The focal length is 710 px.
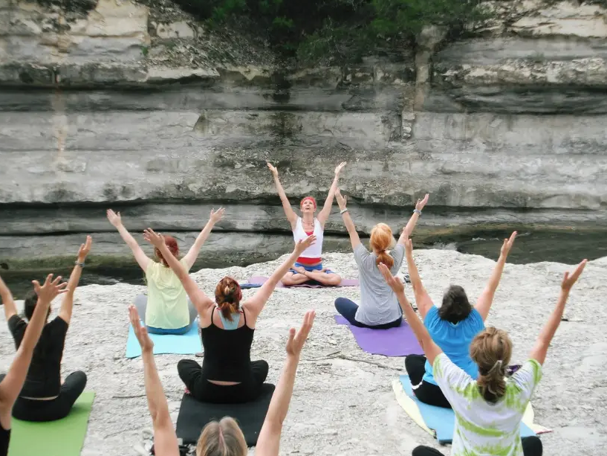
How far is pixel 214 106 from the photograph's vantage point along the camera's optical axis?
12.8 m

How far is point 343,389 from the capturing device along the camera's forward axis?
575 cm

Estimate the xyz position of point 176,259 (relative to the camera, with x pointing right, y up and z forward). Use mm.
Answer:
(-891, -224, 4998)

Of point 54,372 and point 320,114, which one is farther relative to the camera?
point 320,114

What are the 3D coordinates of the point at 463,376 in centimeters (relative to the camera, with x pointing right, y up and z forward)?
(76, -70, 335)

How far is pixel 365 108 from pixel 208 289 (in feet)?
18.0

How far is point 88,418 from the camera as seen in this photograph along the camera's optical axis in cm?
514

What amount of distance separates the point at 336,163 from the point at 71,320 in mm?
6581

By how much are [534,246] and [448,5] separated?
15.0 feet

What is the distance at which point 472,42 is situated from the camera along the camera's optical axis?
12.8 metres

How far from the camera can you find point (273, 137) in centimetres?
1315

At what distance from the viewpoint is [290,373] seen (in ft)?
10.7

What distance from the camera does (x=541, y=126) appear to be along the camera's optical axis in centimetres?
1265

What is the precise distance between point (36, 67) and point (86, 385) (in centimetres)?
762

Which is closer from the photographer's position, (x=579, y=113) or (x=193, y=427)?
(x=193, y=427)

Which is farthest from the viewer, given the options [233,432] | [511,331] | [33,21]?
[33,21]

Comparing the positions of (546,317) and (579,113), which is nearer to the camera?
(546,317)

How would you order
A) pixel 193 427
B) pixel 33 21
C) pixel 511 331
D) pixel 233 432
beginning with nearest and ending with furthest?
pixel 233 432
pixel 193 427
pixel 511 331
pixel 33 21

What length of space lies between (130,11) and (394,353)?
8.41m

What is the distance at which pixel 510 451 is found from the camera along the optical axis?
10.9 ft

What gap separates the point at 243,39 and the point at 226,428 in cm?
1145

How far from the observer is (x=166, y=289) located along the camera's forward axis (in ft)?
22.1

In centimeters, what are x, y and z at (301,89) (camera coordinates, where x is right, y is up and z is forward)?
(-4, 258, 1327)
